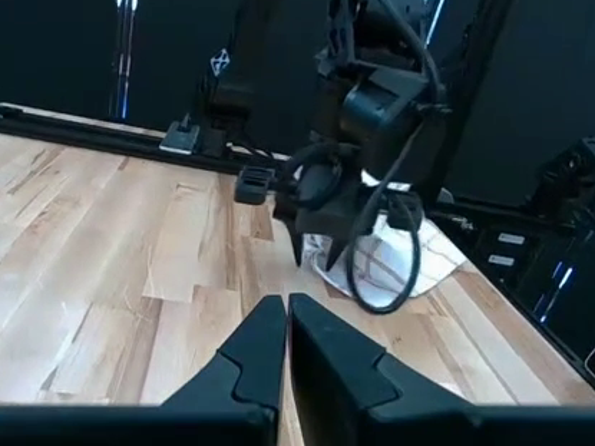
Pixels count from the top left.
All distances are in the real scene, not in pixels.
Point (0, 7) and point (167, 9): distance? 39.7cm
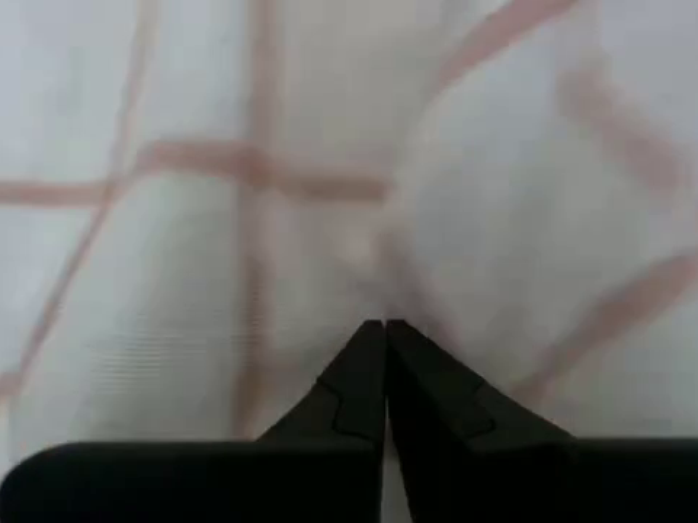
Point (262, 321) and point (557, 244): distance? 7.0cm
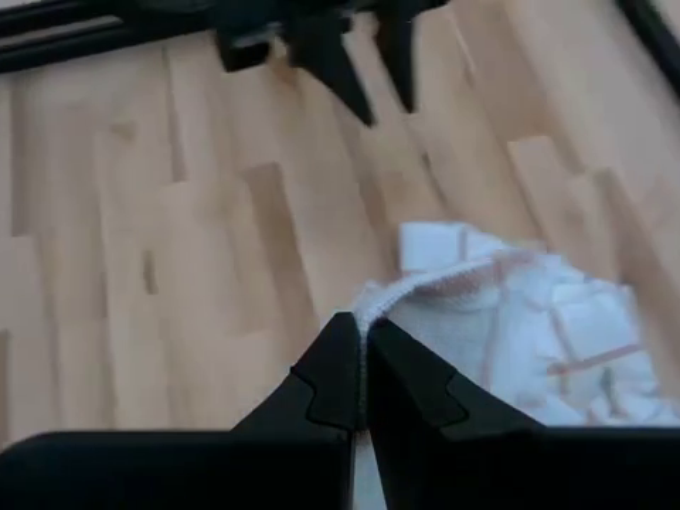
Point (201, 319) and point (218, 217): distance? 9.9cm
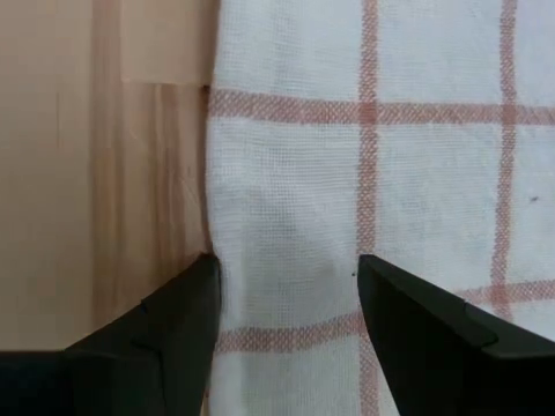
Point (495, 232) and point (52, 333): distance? 13.4cm
